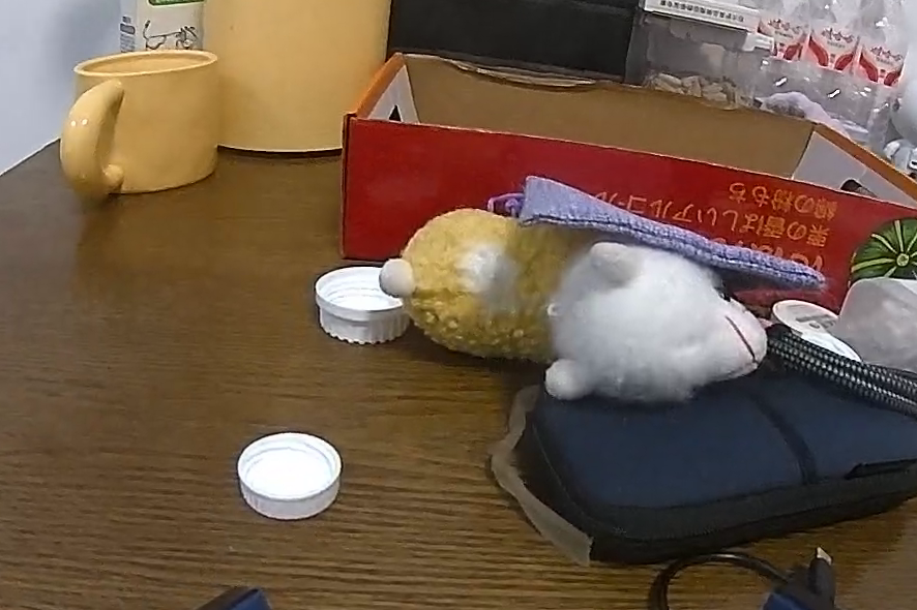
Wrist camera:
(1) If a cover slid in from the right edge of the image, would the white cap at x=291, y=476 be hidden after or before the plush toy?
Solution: after
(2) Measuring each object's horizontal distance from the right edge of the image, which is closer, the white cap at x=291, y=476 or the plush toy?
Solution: the plush toy
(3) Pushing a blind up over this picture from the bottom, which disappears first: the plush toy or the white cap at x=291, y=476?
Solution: the white cap
